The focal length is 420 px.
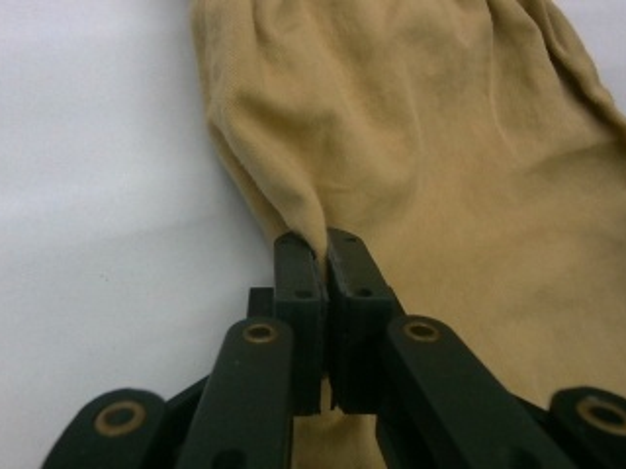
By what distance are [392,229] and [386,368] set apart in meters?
0.053

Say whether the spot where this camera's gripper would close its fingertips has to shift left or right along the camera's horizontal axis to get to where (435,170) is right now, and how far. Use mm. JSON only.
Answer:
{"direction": "right", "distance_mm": 36}

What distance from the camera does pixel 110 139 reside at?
11.3 centimetres

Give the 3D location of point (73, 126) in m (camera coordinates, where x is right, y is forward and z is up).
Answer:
(-0.065, 0.110, 0.030)

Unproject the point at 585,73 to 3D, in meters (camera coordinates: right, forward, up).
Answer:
(0.095, 0.156, 0.057)

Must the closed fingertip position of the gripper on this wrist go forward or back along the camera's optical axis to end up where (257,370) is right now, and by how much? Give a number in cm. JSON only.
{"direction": "back", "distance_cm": 5.5}

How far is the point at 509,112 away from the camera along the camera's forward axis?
6.03 inches

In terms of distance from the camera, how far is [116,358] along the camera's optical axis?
9.8 cm

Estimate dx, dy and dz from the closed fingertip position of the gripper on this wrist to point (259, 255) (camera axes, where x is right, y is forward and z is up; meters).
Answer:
(-0.017, 0.007, 0.001)

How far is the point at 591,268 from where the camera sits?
0.147 m

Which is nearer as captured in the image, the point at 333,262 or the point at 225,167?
the point at 333,262

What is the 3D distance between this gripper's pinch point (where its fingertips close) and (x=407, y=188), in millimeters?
31

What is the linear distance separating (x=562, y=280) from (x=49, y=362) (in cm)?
14.7

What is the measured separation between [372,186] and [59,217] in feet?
0.260

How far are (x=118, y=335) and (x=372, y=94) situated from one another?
9.1 cm

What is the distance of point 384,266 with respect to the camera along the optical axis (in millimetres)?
110

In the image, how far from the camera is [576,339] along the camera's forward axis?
13.4cm

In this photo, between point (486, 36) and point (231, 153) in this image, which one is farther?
point (486, 36)

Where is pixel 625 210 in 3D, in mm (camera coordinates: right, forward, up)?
(112, 161, 9)

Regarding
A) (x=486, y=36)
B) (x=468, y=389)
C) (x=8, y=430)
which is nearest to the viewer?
(x=468, y=389)

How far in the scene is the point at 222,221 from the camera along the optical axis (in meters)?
0.119

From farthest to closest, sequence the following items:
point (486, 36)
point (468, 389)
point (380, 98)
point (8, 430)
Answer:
point (486, 36) > point (380, 98) > point (8, 430) > point (468, 389)

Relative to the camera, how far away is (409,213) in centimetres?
12.0

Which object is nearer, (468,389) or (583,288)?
(468,389)

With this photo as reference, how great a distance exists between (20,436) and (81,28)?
0.110m

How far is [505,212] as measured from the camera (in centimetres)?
14.0

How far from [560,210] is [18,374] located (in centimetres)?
16.6
